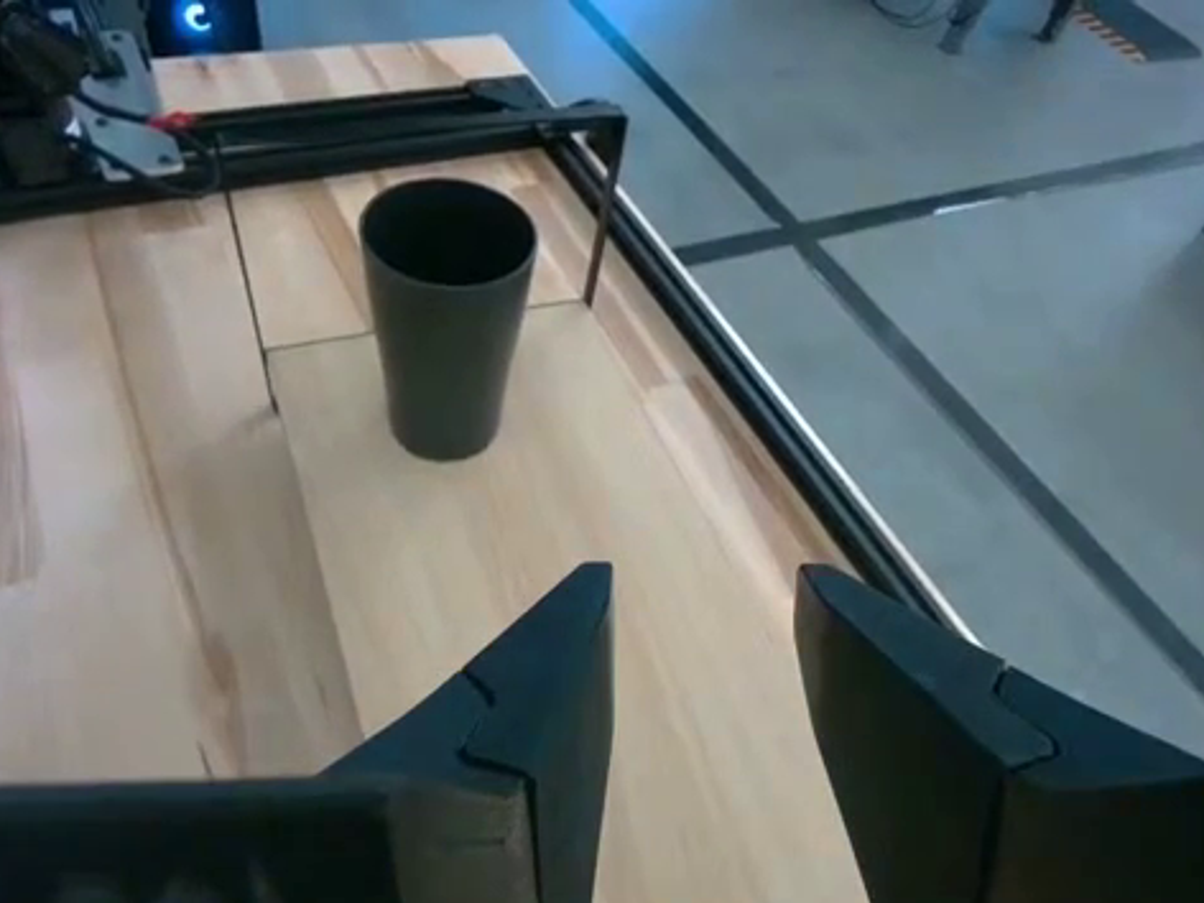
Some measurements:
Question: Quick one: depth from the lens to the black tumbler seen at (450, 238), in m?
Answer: About 0.401 metres.

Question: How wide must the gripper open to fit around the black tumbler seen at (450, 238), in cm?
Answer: About 6.5 centimetres.

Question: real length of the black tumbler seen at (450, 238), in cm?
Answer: About 14.3 centimetres.

